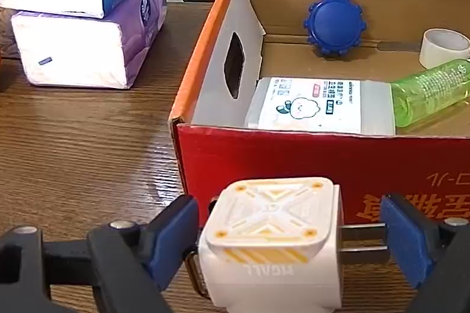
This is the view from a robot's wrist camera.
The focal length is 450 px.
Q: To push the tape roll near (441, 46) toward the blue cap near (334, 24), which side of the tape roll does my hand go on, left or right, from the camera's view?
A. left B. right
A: B
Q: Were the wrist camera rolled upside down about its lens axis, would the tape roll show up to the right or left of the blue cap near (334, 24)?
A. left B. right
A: A
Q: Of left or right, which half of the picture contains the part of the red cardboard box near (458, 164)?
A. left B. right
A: B
